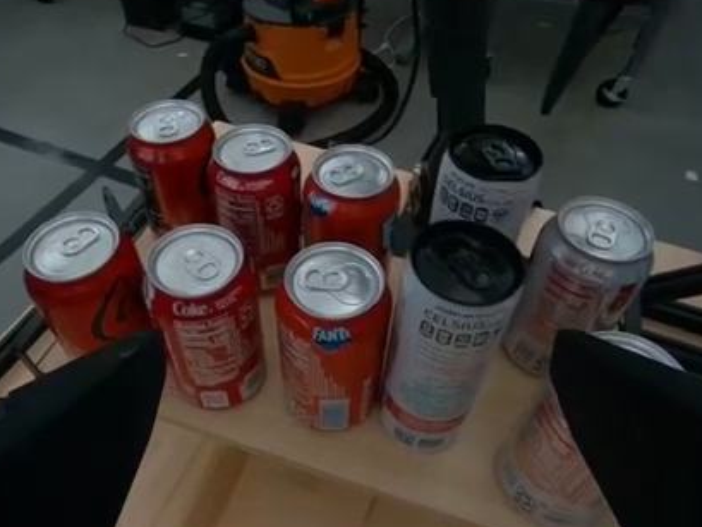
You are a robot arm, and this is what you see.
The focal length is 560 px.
[request] Could you figure out which of the orange vacuum near (309, 24) and the shelf near (328, 472) is farther away?
[reply] The orange vacuum
[request] How far from the point at (428, 445) is the orange vacuum near (309, 24)?
[reply] About 192.3 cm
[request] I'm trying to tell which is farther from the camera, the point at (519, 194) or the point at (28, 98).
[reply] The point at (28, 98)
